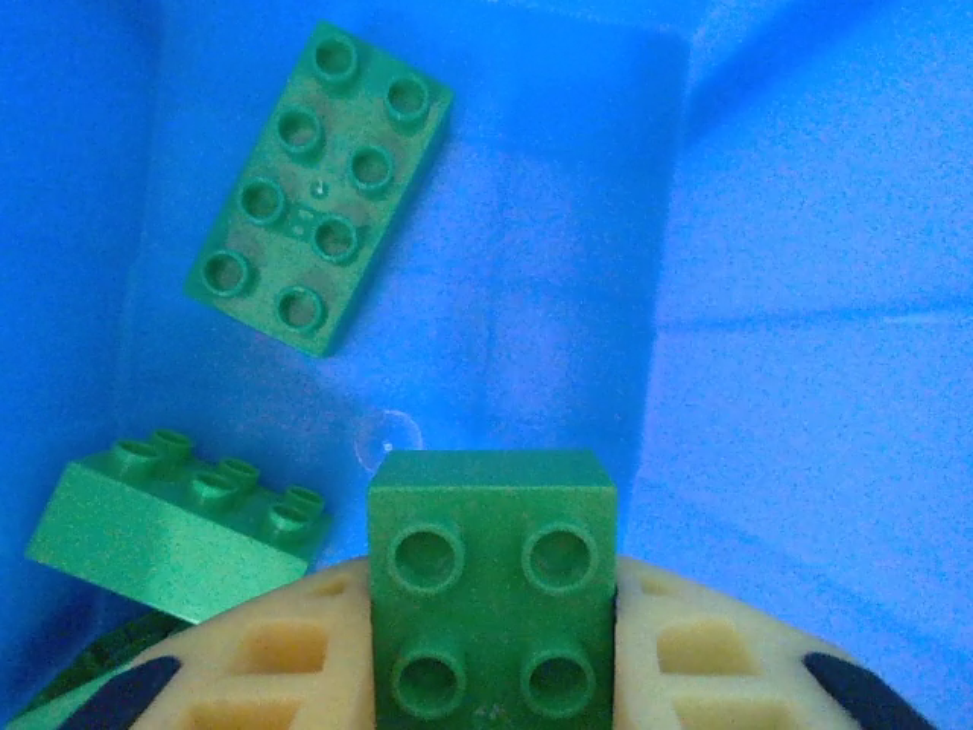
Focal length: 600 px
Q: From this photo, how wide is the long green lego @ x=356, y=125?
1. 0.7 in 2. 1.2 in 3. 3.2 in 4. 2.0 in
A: 2
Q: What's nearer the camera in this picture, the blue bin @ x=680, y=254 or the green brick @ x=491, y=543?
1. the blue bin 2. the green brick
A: 2
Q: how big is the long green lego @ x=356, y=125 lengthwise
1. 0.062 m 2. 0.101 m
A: 1
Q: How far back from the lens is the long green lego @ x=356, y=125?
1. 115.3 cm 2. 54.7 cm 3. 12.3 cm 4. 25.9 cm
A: 3
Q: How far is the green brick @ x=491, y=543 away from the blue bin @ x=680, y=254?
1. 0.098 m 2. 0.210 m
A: 1
